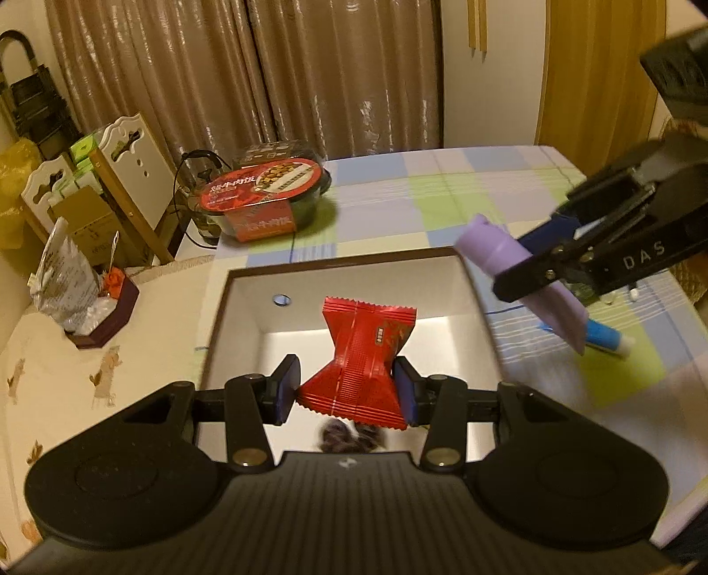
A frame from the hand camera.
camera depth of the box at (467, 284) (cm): 30
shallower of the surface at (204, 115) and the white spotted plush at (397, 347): white spotted plush not found
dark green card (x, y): no dark green card in this image
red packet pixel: (361, 361)
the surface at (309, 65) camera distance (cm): 123
